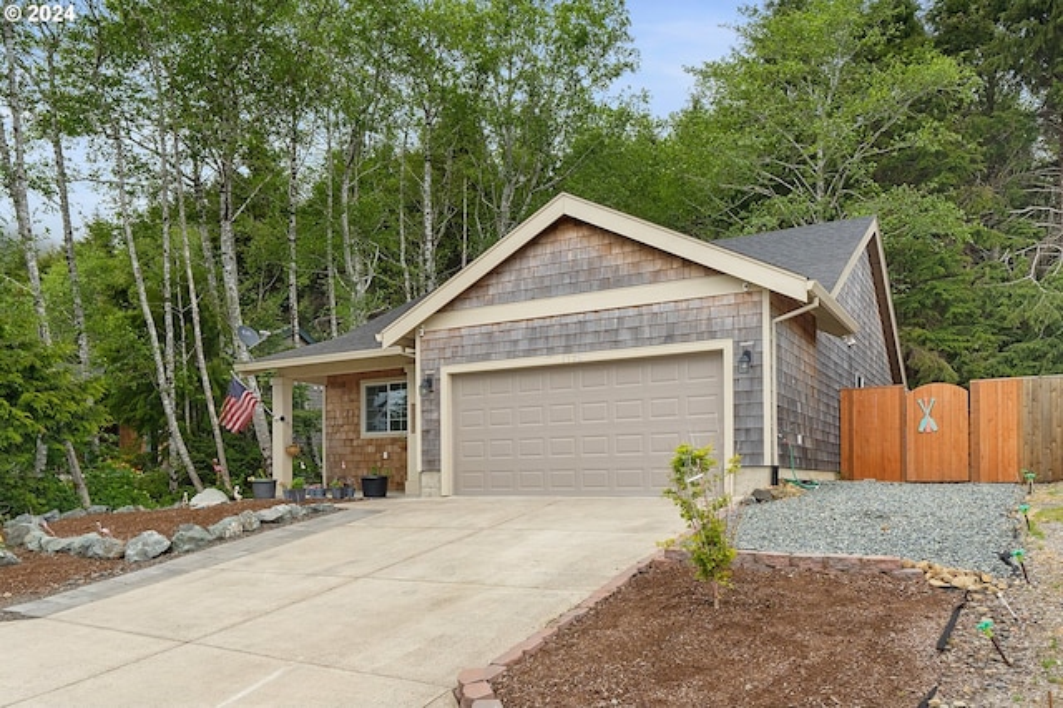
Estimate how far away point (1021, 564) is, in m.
5.414
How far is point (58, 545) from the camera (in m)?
8.852
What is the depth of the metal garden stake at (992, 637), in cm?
396.4
